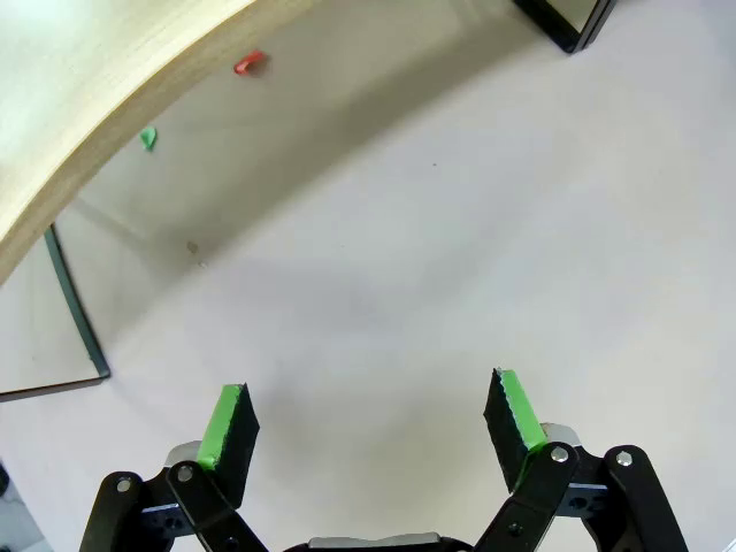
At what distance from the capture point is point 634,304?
0.219m

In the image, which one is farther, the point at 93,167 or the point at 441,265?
the point at 441,265

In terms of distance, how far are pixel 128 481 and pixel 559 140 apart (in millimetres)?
268

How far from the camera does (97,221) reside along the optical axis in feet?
0.857

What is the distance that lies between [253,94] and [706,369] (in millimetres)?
356

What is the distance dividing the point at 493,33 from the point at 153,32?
0.232m

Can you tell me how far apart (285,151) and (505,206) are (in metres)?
0.137

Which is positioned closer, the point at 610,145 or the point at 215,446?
the point at 215,446

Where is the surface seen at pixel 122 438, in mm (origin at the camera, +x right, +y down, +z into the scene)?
(-177, 112, 249)

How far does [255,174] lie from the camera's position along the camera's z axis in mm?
249

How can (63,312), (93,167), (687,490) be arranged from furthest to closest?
(63,312) > (687,490) > (93,167)

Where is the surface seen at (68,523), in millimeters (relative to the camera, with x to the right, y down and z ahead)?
(-264, 212, 252)

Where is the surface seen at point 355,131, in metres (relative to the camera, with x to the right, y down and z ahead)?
(-0.008, -0.092, 0.244)

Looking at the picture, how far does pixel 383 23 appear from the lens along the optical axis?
0.811 feet

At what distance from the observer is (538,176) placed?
0.230 metres

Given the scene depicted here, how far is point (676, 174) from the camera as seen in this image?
21.9 cm

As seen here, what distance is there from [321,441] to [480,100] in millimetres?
228

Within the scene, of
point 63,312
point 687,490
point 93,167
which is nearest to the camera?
point 93,167

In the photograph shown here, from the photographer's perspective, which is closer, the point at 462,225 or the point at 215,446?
the point at 215,446

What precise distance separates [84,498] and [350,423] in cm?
24.1

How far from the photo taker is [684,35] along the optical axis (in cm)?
22.2

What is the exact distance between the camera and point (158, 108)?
9.8 cm

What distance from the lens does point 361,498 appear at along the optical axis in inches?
9.04
